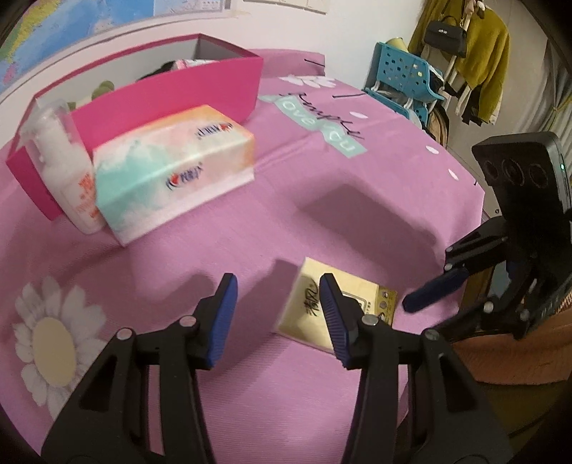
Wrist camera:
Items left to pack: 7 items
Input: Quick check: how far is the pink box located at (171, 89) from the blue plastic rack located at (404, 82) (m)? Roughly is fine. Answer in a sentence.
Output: The real-world distance between the pink box located at (171, 89) and the blue plastic rack located at (404, 82) is approximately 0.81m.
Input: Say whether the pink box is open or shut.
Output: Open at the top
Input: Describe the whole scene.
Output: A black gripper reaches over a table covered in a pink cloth with flower patterns, with a small pale block-shaped item between its fingers and another black robotic hand at the right. Toward the back left are a pink box and a pastel-coloured pack. A blue plastic item and some hanging yellow fabric are in the background.
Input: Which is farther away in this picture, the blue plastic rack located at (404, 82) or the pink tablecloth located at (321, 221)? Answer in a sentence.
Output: Comparing how far the blue plastic rack located at (404, 82) and the pink tablecloth located at (321, 221) are from the camera, the farther is the blue plastic rack.
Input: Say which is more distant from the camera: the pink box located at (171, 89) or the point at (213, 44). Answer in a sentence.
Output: Between the pink box located at (171, 89) and the point at (213, 44), the greater distance from the camera belongs to the point at (213, 44).
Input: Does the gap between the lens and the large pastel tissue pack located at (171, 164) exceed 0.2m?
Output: no
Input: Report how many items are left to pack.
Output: 7 items
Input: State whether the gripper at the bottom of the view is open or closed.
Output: The gripper is open.
